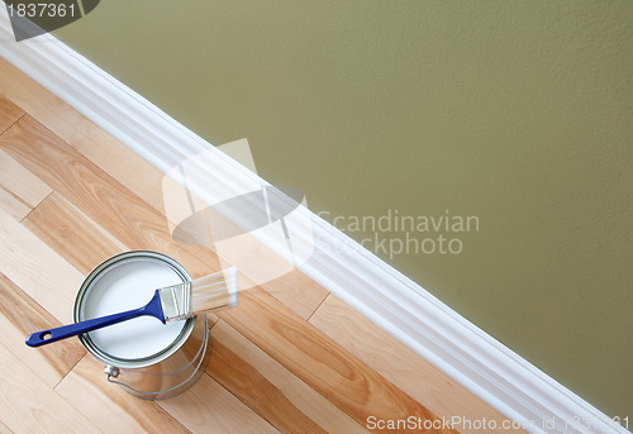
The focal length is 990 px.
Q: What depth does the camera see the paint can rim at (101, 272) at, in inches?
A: 54.5 in
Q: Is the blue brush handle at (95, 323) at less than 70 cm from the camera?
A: no
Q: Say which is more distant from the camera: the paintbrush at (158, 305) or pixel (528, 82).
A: the paintbrush at (158, 305)
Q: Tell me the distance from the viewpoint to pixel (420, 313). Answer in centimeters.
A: 149.0 cm
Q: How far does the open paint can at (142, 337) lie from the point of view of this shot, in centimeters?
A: 136.2 cm
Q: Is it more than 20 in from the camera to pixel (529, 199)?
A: yes
